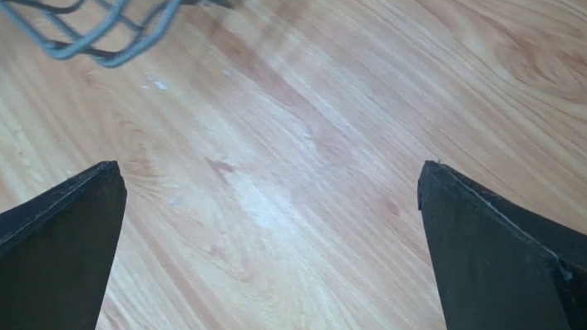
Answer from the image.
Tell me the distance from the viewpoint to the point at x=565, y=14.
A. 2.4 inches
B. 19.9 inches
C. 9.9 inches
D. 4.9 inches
C. 9.9 inches
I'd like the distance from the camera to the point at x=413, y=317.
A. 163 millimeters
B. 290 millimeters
B. 290 millimeters
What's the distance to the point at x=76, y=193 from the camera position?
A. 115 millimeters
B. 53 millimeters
A. 115 millimeters
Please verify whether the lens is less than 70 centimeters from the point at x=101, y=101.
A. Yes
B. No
A. Yes
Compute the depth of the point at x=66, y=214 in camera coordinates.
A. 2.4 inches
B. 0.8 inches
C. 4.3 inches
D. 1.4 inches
C. 4.3 inches
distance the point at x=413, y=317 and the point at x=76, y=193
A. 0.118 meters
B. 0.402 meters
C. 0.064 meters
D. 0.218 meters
D. 0.218 meters
